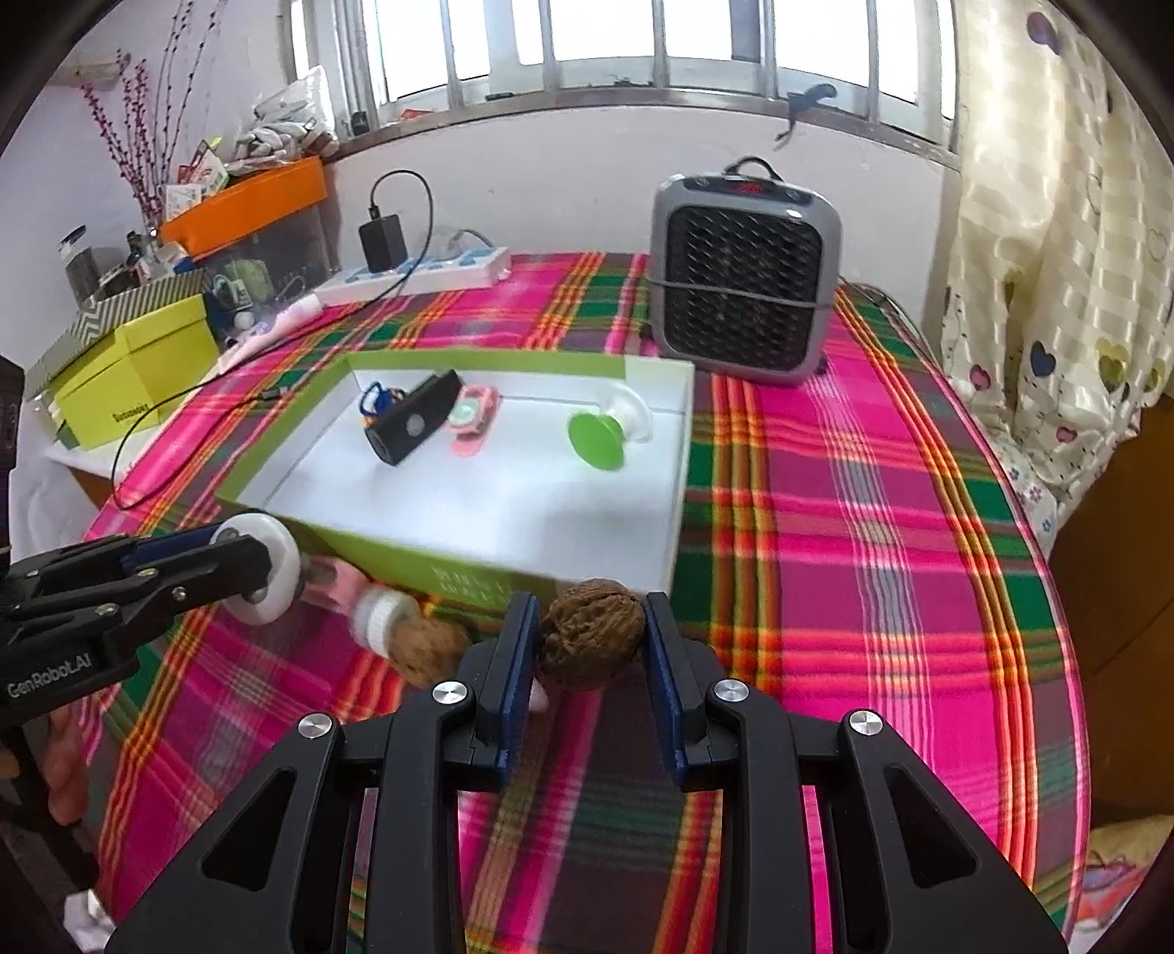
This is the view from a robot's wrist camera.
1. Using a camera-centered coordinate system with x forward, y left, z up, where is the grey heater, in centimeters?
(22.4, -9.1, 12.9)
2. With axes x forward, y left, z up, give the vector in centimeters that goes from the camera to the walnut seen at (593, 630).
(9.9, -0.2, -3.1)
